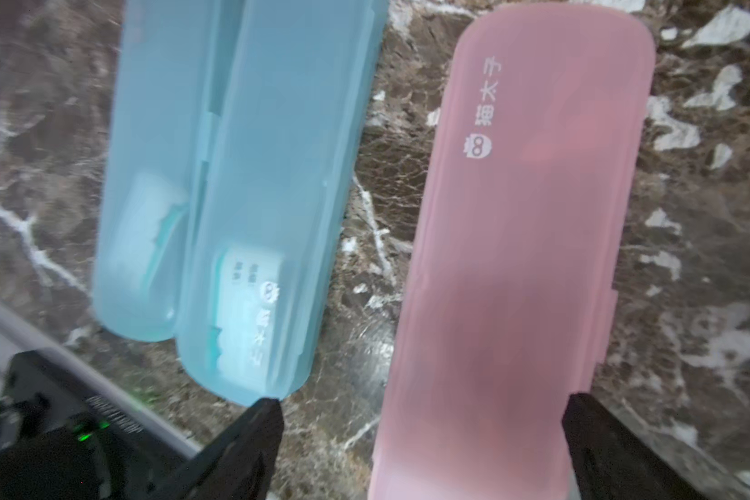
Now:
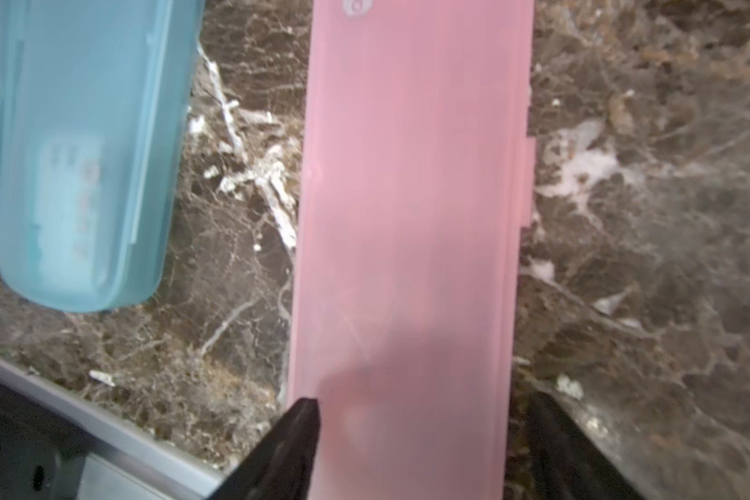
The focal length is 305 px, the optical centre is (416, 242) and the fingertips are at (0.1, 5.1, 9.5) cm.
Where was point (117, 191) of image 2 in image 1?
[289, 306]
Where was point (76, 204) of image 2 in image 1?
[254, 316]
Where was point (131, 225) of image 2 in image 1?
[299, 338]
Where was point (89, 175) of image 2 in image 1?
[268, 294]
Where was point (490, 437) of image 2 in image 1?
out of view
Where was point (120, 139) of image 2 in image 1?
[294, 261]
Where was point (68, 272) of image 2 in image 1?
[245, 372]
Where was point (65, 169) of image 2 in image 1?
[246, 285]
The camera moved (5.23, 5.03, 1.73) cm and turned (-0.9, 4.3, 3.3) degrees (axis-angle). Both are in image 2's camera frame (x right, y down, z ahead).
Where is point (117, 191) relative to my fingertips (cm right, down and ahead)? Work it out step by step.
Match in image 1: (289, 306)
Lens distortion: small
With the camera's turn undone = (289, 306) rotated by (0.9, -4.3, -3.3) degrees = (266, 311)
Parallax in x = 266 − 117 = 149 px
Pixels from centre = 266 − 416 = -150 px
Depth = (focal length × move right − pixels from centre × move ahead) / parallax = (305 × 5.23 − (-150) × 1.73) / 149 = (1595.15 − (-259.5)) / 149 = 1854.65 / 149 = 12.4 cm
Right of the camera = (x − centre x) × depth / focal length = (117 − 416) × 12.4 / 305 = -12.2 cm
Down from the camera = (y − centre y) × depth / focal length = (191 − 242) × 12.4 / 305 = -2.1 cm
From the fingertips = (right, down, depth) − fingertips = (-12.2, -2.1, 12.4) − (0.1, 5.1, 9.5) = (-12.3, -7.2, 2.9) cm
Between the fingers? no
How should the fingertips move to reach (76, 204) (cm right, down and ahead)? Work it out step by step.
Match in image 1: (254, 316)
Lens distortion: small
With the camera's turn undone = (254, 316) rotated by (0.9, -4.3, -3.3) degrees = (229, 324)
Parallax in x = 229 − 76 = 153 px
Pixels from centre = 229 − 416 = -187 px
Depth = (focal length × move right − pixels from centre × move ahead) / parallax = (305 × 5.23 − (-187) × 1.73) / 153 = (1595.15 − (-323.51)) / 153 = 1918.66 / 153 = 12.5 cm
Right of the camera = (x − centre x) × depth / focal length = (76 − 416) × 12.5 / 305 = -13.9 cm
Down from the camera = (y − centre y) × depth / focal length = (204 − 242) × 12.5 / 305 = -1.6 cm
From the fingertips = (right, down, depth) − fingertips = (-13.9, -1.6, 12.5) − (0.1, 5.1, 9.5) = (-14.0, -6.7, 3.0) cm
Between the fingers? no
